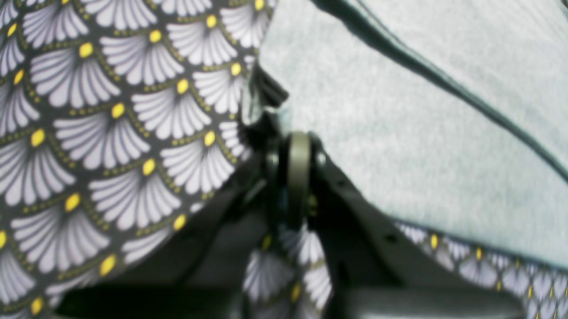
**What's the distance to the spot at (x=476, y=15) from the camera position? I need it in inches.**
It's about 7.7 in away.

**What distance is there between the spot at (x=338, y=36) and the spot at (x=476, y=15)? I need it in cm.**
It's about 14.6 cm.

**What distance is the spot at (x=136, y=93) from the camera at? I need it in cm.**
About 10.6 cm from the camera.

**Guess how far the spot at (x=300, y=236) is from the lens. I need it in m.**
The spot at (x=300, y=236) sits about 0.117 m away.

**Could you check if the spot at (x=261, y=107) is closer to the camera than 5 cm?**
no

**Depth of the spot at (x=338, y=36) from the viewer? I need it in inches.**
Approximately 5.5 in.

